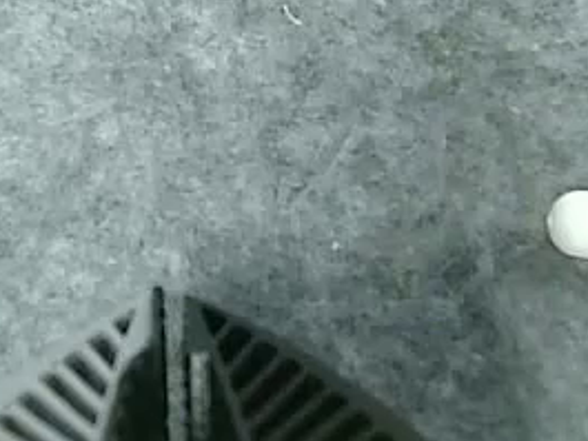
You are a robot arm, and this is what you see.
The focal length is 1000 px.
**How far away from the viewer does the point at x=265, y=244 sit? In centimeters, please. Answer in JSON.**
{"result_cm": 16.6}

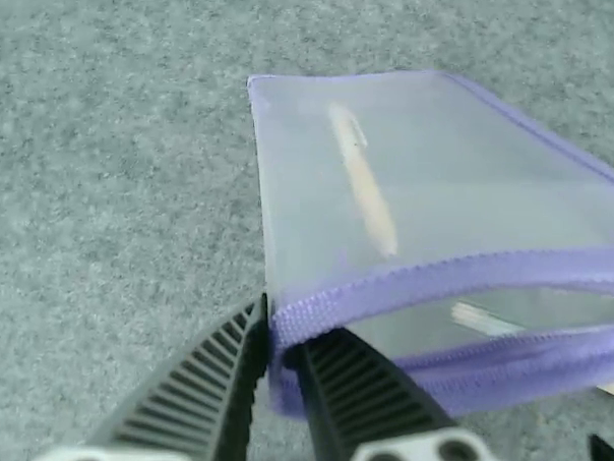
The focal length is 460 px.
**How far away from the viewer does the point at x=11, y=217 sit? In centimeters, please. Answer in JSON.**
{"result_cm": 26.7}

